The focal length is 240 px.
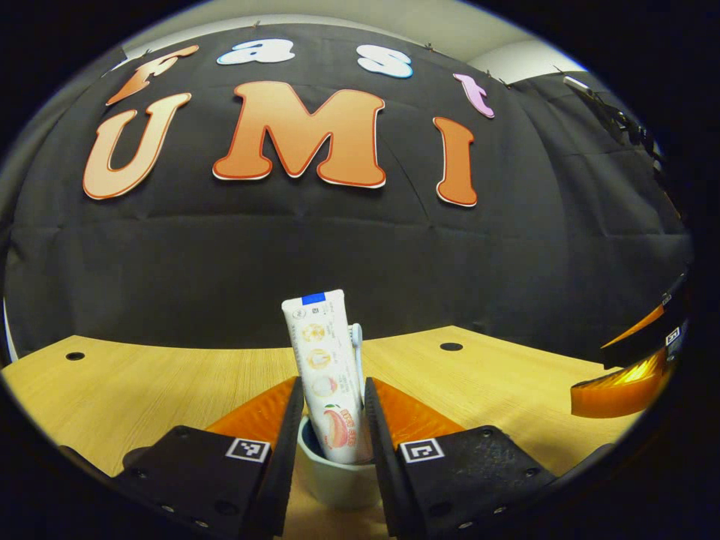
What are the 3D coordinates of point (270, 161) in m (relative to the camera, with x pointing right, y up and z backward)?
(-0.186, 0.268, -0.443)

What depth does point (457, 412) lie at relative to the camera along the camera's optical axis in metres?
0.282

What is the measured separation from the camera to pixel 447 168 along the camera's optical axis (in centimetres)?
62.9

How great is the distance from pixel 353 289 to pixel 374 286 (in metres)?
0.055

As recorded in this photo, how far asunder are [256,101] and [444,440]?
68.9cm

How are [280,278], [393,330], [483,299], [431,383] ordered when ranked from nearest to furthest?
1. [431,383]
2. [280,278]
3. [393,330]
4. [483,299]

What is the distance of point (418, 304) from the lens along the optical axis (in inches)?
25.06

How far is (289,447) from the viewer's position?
0.068 m

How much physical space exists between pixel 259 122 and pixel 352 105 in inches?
9.67

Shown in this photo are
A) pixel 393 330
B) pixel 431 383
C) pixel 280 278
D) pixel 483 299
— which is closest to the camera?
pixel 431 383

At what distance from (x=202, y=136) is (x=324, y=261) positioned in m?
0.449

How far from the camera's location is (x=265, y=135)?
429mm

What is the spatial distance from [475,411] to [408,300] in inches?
14.92

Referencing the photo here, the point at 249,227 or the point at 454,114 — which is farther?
the point at 454,114

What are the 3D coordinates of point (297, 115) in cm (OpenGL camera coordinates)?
(-13.4, 41.9, -44.3)

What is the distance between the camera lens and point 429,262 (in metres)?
0.636

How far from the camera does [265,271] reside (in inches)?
18.52

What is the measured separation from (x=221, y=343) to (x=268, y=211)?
1.144 ft

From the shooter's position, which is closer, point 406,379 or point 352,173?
point 406,379

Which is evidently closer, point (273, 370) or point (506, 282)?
point (273, 370)

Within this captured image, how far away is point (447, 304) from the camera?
0.682 meters

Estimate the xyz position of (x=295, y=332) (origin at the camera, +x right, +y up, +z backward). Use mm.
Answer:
(-43, -49, -154)

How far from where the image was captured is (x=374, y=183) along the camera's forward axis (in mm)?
542
